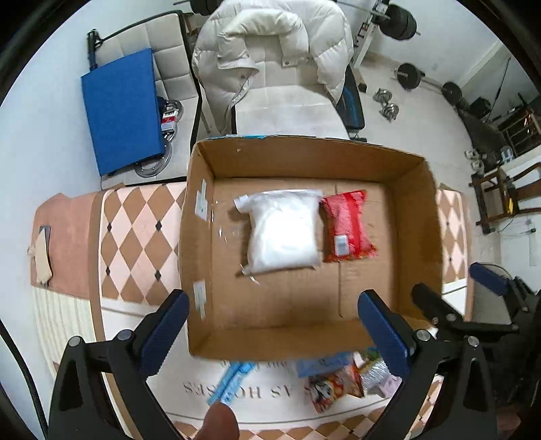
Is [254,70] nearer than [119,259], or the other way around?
[119,259]

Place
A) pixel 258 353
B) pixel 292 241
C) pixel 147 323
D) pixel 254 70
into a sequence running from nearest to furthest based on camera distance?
pixel 147 323, pixel 258 353, pixel 292 241, pixel 254 70

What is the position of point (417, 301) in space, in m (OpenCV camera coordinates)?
(0.104, 0.050, 0.113)

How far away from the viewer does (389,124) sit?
1151mm

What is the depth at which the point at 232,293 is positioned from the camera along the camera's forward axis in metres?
0.295

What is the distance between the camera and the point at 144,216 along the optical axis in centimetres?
30.9

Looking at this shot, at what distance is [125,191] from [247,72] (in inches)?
22.72

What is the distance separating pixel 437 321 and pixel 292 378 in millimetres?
281

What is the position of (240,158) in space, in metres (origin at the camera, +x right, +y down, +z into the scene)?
(-0.038, -0.094, 0.263)

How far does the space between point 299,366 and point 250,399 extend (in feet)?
0.398

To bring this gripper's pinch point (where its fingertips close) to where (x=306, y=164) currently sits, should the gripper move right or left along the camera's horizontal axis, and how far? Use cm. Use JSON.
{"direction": "right", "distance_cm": 5.3}

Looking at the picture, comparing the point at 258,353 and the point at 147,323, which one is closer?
the point at 147,323

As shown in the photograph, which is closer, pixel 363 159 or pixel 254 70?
pixel 363 159

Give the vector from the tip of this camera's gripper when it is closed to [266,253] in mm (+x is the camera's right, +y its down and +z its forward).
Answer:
(-3, -6, 123)

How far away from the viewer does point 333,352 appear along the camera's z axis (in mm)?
188

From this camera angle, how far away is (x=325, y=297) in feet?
0.987

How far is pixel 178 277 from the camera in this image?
29.8 centimetres

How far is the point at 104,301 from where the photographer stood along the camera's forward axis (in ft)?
0.917

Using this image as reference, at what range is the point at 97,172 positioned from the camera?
56.5 cm

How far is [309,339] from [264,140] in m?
0.248

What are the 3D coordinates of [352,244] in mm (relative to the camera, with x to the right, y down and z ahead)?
(118, 21, 280)

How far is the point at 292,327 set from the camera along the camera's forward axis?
288mm

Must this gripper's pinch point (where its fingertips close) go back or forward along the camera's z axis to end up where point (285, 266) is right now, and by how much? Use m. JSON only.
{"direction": "forward", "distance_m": 0.133}

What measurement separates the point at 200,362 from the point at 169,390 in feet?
0.336

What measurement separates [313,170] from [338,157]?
0.049 meters

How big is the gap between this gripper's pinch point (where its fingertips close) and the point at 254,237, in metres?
0.133

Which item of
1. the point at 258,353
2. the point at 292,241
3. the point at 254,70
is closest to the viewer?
the point at 258,353
